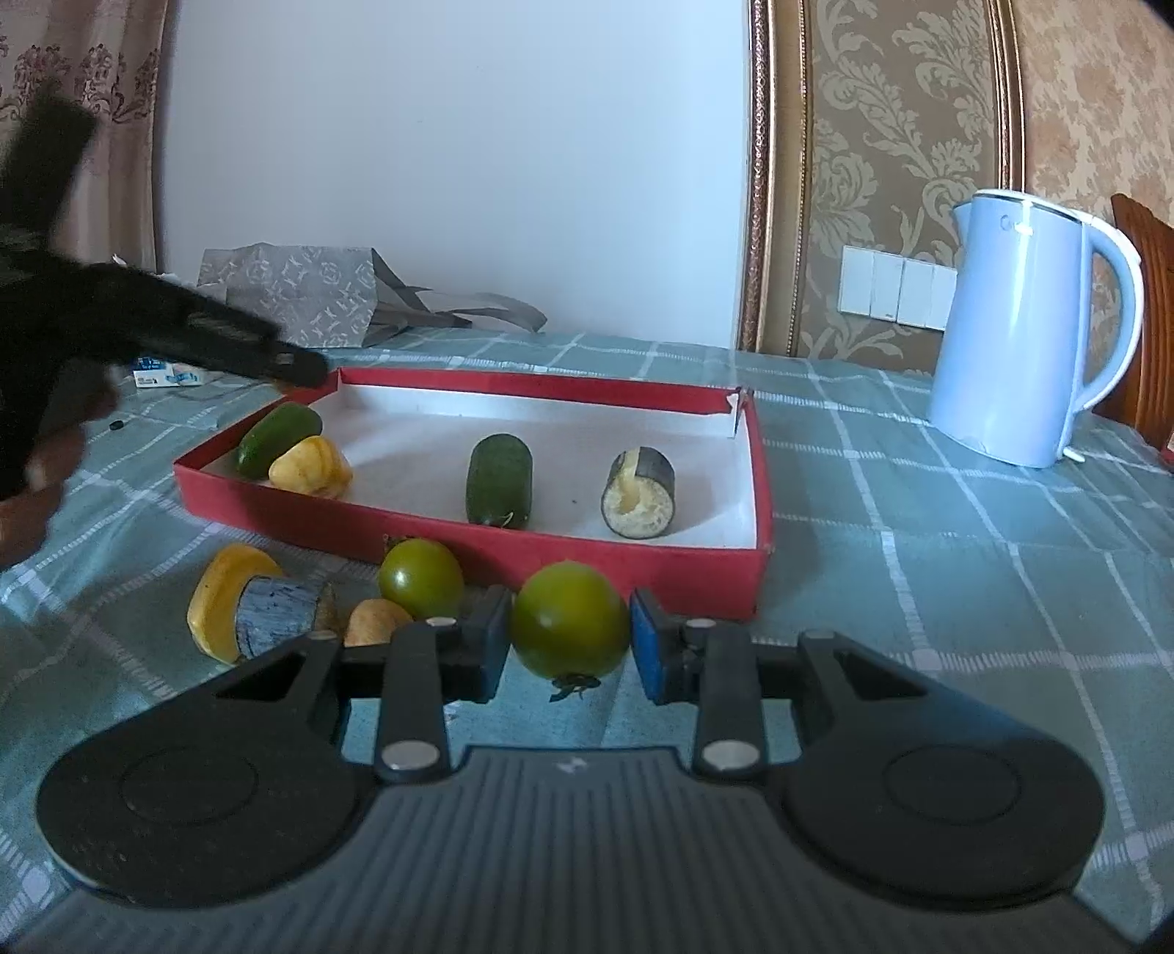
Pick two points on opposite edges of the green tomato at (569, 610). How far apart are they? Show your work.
Physical span ≈ 2.8 cm
Endpoints: (568, 560), (571, 677)
Apparent span = √((571 - 568)² + (677 - 560)²) = 117 px
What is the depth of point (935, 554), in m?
0.25
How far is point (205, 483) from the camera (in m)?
0.25
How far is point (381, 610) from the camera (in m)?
0.18
